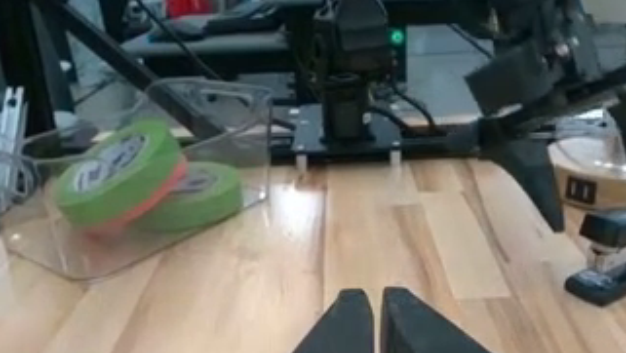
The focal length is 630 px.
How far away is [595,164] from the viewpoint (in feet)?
1.936

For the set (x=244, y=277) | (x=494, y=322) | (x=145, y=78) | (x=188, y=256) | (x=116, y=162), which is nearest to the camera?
(x=494, y=322)

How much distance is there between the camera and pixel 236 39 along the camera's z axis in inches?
51.03

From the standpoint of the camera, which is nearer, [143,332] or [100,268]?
[143,332]

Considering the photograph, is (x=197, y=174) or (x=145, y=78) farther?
(x=145, y=78)

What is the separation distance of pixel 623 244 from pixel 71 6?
0.599m

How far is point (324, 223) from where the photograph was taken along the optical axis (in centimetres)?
58.4

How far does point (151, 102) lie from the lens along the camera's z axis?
73.4 centimetres

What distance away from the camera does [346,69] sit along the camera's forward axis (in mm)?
695

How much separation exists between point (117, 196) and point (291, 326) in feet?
0.635

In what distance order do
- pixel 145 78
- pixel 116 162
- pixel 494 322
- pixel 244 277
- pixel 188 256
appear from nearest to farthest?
pixel 494 322 < pixel 244 277 < pixel 188 256 < pixel 116 162 < pixel 145 78

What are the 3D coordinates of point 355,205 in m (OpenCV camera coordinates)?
(0.042, 0.029, 0.619)

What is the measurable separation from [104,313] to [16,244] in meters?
0.157

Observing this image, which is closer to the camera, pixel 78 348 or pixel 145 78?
pixel 78 348

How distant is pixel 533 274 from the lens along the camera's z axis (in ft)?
1.559

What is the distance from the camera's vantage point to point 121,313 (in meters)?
0.456

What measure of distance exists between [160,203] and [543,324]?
330 millimetres

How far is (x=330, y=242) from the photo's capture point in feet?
1.795

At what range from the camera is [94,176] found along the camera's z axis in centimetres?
56.3

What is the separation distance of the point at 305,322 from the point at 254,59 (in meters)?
0.889

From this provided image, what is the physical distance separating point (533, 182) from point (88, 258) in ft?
1.173

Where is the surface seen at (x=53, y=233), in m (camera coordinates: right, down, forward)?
(-0.218, 0.048, 0.530)

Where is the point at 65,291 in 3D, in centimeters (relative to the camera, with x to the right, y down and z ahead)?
(-19.4, 9.1, 49.2)
